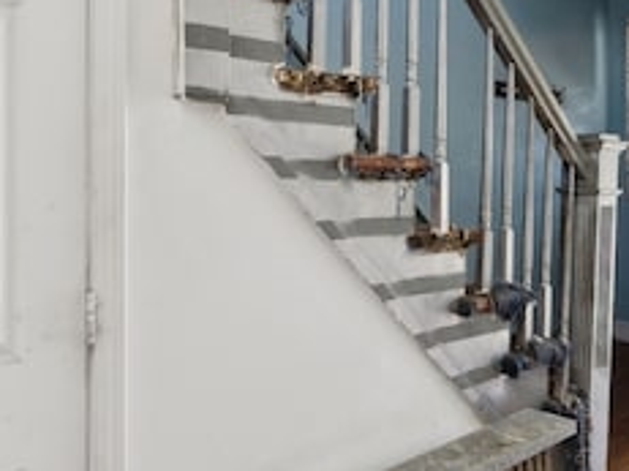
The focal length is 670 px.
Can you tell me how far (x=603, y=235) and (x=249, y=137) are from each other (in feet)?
4.54

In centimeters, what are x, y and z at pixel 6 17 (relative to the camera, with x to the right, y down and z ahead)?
(-55, -39, 113)

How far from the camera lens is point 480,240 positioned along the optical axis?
2052 millimetres

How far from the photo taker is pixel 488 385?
2102 mm

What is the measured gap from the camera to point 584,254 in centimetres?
232

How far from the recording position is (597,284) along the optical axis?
232 centimetres

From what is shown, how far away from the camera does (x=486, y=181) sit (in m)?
2.04

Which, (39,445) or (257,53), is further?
(257,53)

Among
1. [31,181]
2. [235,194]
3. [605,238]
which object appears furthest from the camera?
[605,238]

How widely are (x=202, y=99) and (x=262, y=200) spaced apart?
10.7 inches

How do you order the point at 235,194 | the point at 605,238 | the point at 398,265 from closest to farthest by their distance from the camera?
the point at 235,194 < the point at 398,265 < the point at 605,238

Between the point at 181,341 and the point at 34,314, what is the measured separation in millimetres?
306

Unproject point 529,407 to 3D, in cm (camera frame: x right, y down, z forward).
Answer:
(68, 53, 228)

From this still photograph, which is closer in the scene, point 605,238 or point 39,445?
point 39,445

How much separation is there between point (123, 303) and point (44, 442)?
282 millimetres

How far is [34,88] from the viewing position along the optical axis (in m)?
1.16

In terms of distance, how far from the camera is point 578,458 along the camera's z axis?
7.86 feet

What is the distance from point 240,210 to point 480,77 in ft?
9.36

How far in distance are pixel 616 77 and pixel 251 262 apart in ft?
14.2

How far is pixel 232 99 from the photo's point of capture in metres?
1.47

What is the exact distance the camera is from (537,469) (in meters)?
2.04

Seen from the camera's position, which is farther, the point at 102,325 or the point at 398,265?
the point at 398,265

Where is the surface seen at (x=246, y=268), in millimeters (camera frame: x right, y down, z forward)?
(-157, 62, 1484)
